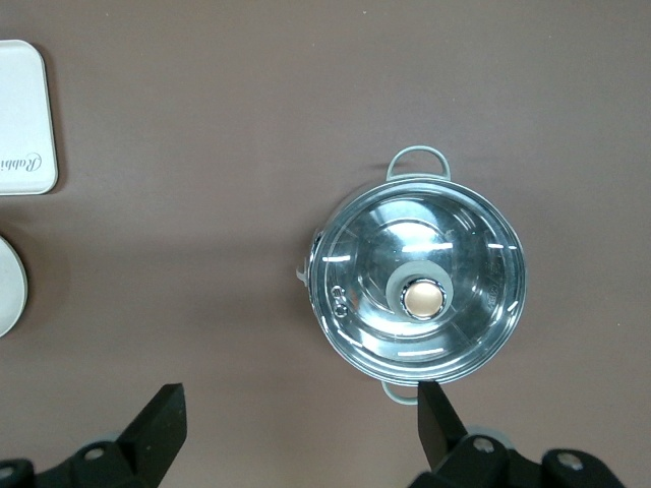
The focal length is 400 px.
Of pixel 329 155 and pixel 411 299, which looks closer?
pixel 411 299

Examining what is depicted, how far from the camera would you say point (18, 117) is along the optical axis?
0.570m

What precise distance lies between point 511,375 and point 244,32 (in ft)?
2.036

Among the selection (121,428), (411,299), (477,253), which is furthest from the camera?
(121,428)

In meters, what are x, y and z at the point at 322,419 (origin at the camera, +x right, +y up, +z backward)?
(-0.008, -0.269, -0.608)

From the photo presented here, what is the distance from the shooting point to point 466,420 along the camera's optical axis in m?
0.591

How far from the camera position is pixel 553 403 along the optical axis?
0.576 metres

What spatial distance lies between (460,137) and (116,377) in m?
0.638

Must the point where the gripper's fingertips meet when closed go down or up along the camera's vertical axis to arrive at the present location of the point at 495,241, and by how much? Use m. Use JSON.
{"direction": "up", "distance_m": 0.065}

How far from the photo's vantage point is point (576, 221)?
539mm

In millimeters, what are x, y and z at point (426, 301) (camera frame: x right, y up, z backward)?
(99, -56, -395)

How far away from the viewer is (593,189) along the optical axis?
1.742 ft

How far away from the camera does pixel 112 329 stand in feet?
2.017

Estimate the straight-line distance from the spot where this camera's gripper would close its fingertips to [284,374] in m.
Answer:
0.464

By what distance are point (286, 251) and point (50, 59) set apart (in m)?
0.440

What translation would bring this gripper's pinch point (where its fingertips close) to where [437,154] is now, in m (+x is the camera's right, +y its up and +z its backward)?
(0.132, 0.161, -0.270)

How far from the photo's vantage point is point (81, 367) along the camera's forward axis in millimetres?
628

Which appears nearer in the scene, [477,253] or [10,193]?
[477,253]

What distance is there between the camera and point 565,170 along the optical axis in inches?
20.87

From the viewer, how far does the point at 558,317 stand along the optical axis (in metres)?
0.559

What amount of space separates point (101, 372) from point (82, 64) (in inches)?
18.50

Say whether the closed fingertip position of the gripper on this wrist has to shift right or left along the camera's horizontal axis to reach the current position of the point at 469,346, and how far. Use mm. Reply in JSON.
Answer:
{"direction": "right", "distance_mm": 179}

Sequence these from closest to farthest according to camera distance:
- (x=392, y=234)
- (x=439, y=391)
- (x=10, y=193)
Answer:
(x=439, y=391) → (x=392, y=234) → (x=10, y=193)

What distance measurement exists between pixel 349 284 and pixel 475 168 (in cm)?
23.6

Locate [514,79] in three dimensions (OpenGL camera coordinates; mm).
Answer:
(247, 221, -519)

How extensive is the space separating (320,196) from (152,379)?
395mm

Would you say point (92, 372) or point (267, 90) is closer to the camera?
point (267, 90)
